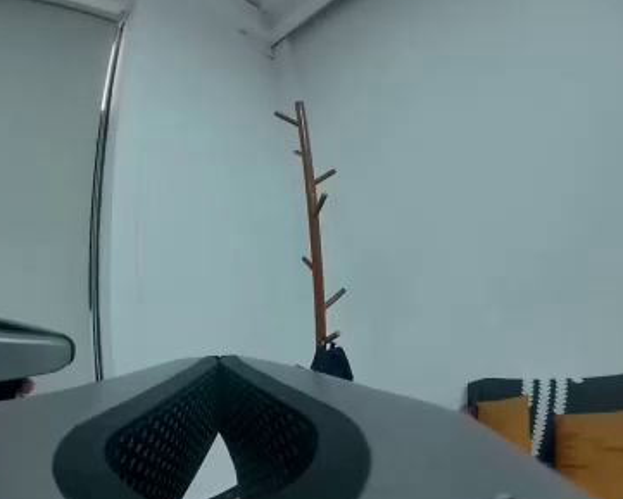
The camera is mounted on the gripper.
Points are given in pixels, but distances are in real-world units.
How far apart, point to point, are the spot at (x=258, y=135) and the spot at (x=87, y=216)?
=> That's roughly 0.92 m.
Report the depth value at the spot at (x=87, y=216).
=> It's 0.76 m away.
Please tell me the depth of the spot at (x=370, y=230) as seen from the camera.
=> Approximately 1.23 m.
